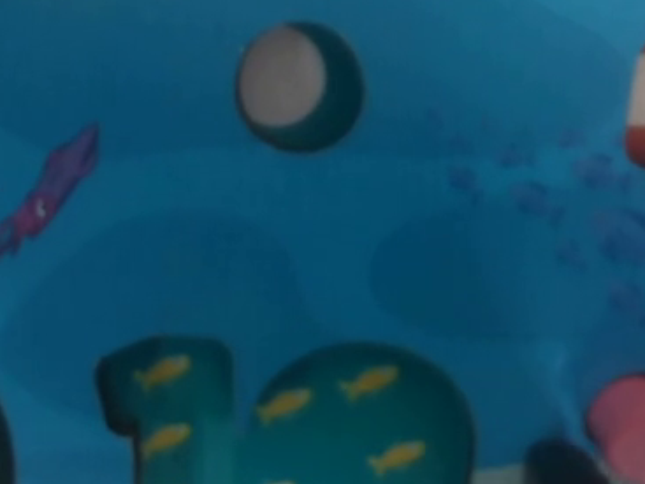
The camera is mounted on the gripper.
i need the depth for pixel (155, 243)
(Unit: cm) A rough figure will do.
around 11 cm
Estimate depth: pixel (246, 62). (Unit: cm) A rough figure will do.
around 11 cm
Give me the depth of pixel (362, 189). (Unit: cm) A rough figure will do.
around 11 cm
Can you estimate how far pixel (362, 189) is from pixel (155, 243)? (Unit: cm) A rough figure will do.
around 2 cm
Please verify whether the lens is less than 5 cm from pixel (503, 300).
no
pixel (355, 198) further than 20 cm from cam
no
